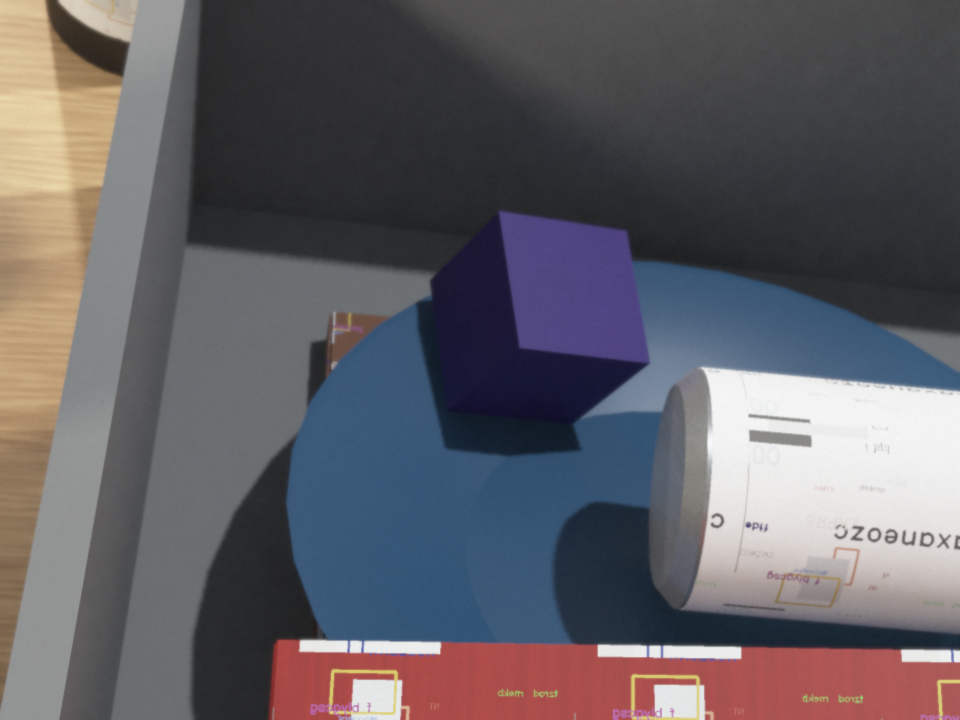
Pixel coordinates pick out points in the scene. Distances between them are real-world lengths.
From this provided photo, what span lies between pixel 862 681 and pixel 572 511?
5.16 inches

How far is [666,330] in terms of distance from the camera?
53.9 cm

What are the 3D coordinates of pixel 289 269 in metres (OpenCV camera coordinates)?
(-0.051, -0.024, 0.560)

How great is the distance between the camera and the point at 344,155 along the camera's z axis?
551 millimetres

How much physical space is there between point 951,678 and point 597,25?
204mm

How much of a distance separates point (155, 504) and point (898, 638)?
18.1 centimetres

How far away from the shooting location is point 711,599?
0.442 metres

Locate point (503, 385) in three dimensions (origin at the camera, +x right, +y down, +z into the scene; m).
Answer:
(0.006, 0.006, 0.491)

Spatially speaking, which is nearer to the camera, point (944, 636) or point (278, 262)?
point (944, 636)

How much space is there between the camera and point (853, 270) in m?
0.581

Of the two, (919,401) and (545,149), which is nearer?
(919,401)

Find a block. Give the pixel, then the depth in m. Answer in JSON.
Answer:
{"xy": [538, 319], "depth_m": 0.479}

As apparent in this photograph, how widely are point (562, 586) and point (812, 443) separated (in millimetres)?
73

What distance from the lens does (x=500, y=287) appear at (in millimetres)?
483

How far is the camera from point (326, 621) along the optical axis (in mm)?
434

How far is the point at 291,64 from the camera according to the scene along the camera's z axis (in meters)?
0.525

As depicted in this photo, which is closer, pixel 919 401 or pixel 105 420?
pixel 105 420

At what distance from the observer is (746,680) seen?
0.374 meters
